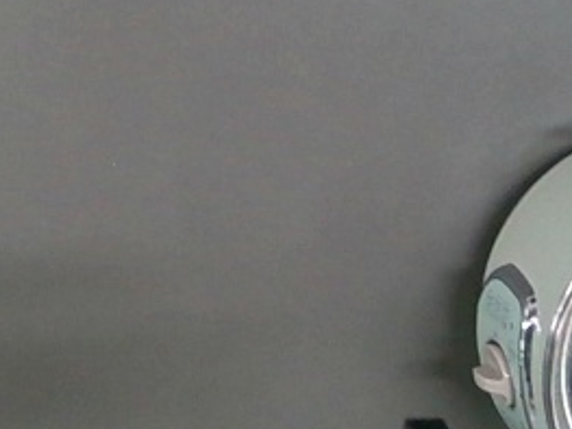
The camera sees the surface at (557, 186) at a depth of 570 mm.
Measured in 3D, the distance from the surface at (451, 419) to the surface at (557, 186) is 191 mm.
The camera's distance to the surface at (205, 101) comes out to 571 mm.
The surface at (449, 81) sits 582 mm from the camera.
In this image, the depth of the surface at (451, 419) is roughly 642 mm.
Along the camera's viewing axis, the surface at (194, 308) is 606 mm out.
The camera depth at the surface at (322, 353) is 622 mm.
